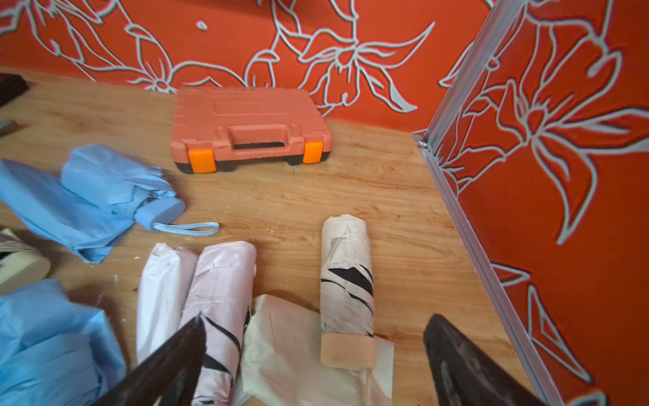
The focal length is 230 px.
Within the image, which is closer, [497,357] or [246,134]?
[497,357]

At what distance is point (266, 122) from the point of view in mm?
403

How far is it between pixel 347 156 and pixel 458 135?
27.7 cm

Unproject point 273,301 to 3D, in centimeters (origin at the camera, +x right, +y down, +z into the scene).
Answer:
(-4.6, 9.9, 23.4)

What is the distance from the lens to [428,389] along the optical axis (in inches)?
9.12

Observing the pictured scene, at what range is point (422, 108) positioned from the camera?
61.9 centimetres

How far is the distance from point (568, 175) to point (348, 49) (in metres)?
0.453

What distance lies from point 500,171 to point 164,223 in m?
0.547

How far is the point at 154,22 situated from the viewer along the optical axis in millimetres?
473

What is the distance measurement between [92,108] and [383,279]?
595 mm

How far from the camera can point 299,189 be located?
0.388m

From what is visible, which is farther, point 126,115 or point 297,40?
point 297,40

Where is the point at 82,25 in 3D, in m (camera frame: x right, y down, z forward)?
(-0.489, -0.334, 0.471)

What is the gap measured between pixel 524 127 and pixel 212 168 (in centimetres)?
51.6

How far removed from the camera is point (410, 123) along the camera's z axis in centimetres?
65.0

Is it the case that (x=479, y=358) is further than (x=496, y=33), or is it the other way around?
(x=496, y=33)

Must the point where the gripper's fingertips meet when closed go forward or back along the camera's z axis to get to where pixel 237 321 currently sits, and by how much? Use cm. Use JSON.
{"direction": "forward", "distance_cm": 11.1}

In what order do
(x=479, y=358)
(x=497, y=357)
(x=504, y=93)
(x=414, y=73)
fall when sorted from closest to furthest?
(x=479, y=358) < (x=497, y=357) < (x=504, y=93) < (x=414, y=73)

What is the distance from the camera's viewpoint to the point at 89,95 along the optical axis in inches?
18.18

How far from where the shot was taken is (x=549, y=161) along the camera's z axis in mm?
330

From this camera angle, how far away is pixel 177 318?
21.0cm

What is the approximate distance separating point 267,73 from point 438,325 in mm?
585

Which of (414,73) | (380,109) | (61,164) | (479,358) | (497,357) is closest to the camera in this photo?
(479,358)

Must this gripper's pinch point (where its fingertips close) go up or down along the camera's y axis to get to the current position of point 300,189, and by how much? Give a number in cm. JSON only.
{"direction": "up", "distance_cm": 6.4}

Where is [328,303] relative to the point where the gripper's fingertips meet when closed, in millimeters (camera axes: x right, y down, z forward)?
(10, 53, 144)

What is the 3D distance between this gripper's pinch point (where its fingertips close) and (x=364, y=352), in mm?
156

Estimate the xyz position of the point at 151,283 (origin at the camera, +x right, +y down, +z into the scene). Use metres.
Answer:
(-0.161, 0.078, 0.221)
